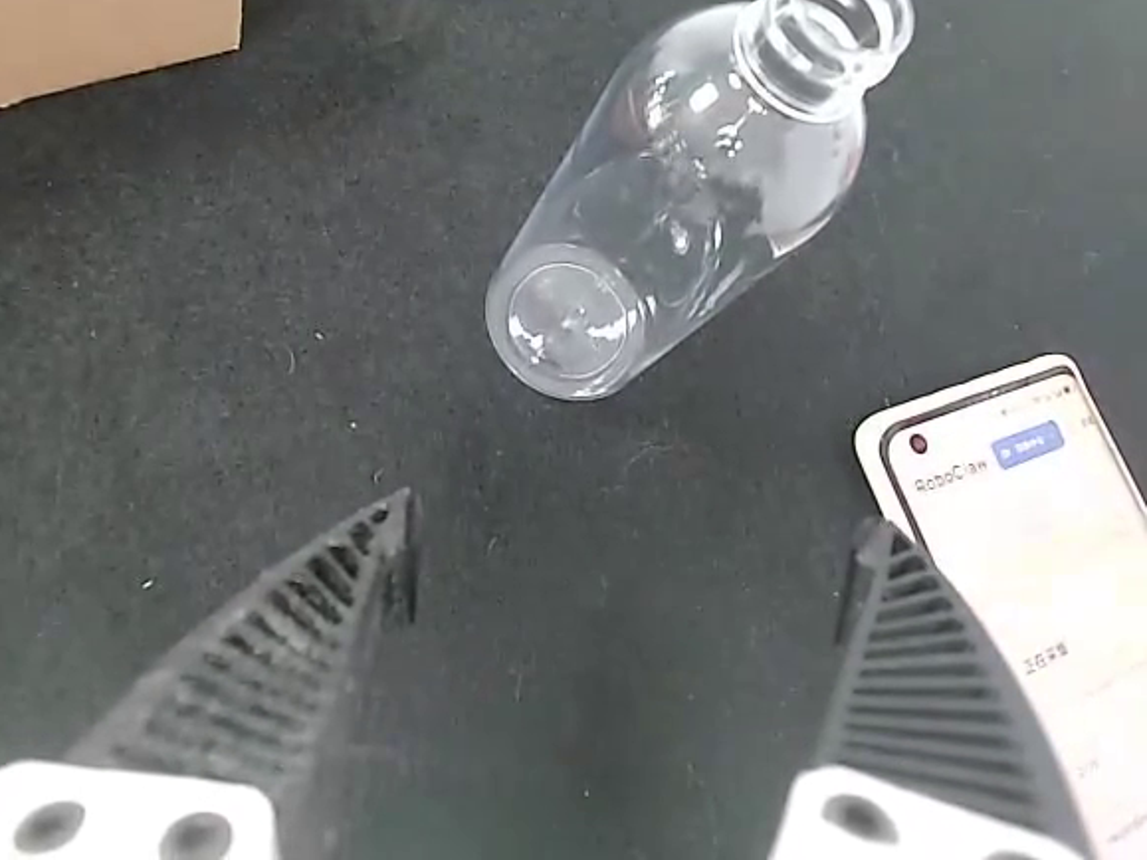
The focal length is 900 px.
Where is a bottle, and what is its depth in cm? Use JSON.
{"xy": [714, 157], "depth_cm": 12.5}
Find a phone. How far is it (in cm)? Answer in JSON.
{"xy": [999, 468], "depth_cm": 22.6}
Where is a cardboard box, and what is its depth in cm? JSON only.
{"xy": [8, 6], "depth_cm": 16.8}
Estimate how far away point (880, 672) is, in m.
0.091
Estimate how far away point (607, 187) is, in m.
0.142
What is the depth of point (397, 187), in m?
0.208
